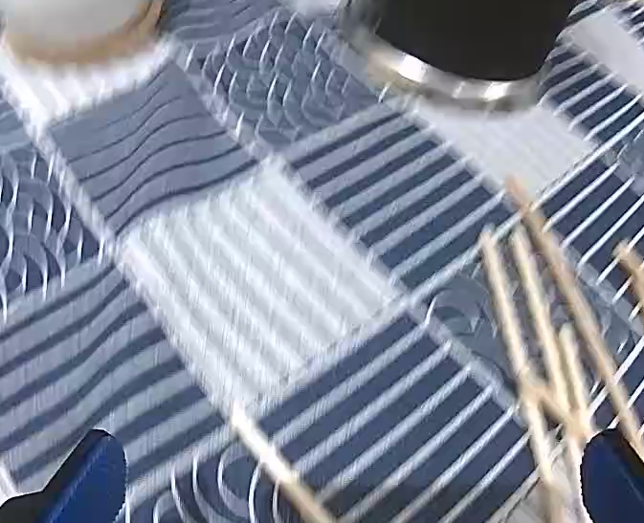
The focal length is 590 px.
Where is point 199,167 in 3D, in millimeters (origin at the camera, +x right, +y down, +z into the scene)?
(-47, -36, 223)

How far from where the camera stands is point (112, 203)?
0.682ft

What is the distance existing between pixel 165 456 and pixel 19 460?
0.046 metres

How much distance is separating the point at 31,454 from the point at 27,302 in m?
0.052

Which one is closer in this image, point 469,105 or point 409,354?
point 409,354

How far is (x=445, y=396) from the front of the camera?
0.189 meters

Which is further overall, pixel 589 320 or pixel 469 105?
pixel 469 105

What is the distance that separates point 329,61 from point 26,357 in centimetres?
18.6

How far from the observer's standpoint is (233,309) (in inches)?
7.62

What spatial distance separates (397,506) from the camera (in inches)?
6.55

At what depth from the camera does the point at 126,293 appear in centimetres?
19.0

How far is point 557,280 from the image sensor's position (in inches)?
8.75

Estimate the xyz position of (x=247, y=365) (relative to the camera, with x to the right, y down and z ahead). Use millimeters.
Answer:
(-24, 33, 184)

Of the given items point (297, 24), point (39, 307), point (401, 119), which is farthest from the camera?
point (297, 24)

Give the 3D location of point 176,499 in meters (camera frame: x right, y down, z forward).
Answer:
(-0.042, 0.068, 0.157)

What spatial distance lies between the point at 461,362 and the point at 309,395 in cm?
5.4

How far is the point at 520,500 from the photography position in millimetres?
172

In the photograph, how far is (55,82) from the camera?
23.7 centimetres

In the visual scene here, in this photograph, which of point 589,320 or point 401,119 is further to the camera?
point 401,119

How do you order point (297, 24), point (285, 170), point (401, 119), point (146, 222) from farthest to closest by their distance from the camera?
point (297, 24) → point (401, 119) → point (285, 170) → point (146, 222)

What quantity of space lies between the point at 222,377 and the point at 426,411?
66 mm

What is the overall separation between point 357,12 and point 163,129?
0.379ft

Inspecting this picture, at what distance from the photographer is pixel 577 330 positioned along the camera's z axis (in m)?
0.212
